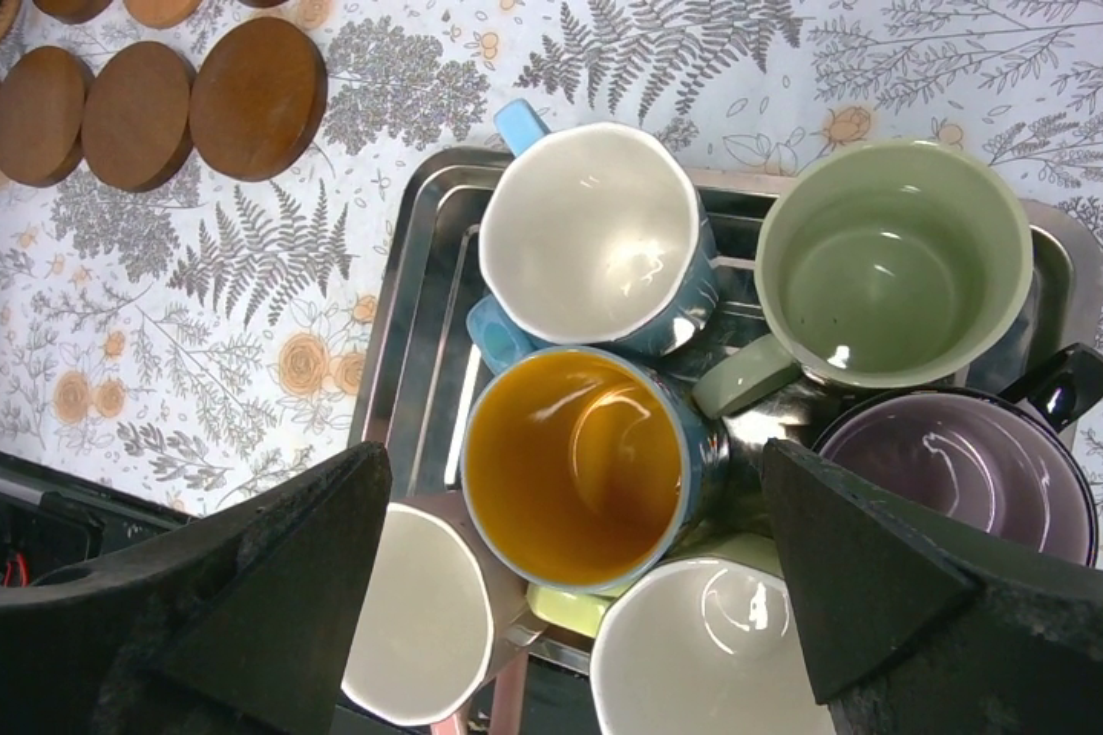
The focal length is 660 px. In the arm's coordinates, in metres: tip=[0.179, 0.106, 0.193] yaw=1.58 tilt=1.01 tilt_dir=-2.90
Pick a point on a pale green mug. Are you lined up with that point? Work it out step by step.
Pale green mug: pixel (893, 248)
Going straight down, the gripper lands at: (711, 444)
Error right in the picture ~ 0.086 m
Error up in the picture ~ 0.089 m
Picture right, in the arm's axes = (cos(yaw), sin(yaw)) = (cos(1.58), sin(1.58)) = (-0.009, 1.000)
Picture up, in the arm's axes = (-sin(yaw), cos(yaw)) = (-1.000, -0.009)
Move = error right * picture right + error up * picture up = 0.086 * (-0.009, 1.000) + 0.089 * (-1.000, -0.009) = (-0.090, 0.085) m
Goal = tip + move = (0.179, 0.106) + (-0.090, 0.085) = (0.089, 0.191) m
Length of the move = sqrt((-0.090)**2 + 0.085**2) = 0.124 m
Lined up (within 0.02 m)? 0.124 >= 0.02, so no
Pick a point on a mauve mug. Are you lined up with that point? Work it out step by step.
Mauve mug: pixel (956, 447)
Going straight down, the gripper lands at: (711, 444)
Error right in the picture ~ 0.106 m
Error up in the picture ~ -0.001 m
Picture right, in the arm's axes = (cos(yaw), sin(yaw)) = (cos(1.58), sin(1.58)) = (-0.009, 1.000)
Picture up, in the arm's axes = (-sin(yaw), cos(yaw)) = (-1.000, -0.009)
Move = error right * picture right + error up * picture up = 0.106 * (-0.009, 1.000) + (-0.001) * (-1.000, -0.009) = (0.000, 0.106) m
Goal = tip + move = (0.179, 0.106) + (0.000, 0.106) = (0.179, 0.212) m
Length of the move = sqrt(0.000**2 + 0.106**2) = 0.106 m
Lined up (within 0.02 m)? 0.106 >= 0.02, so no
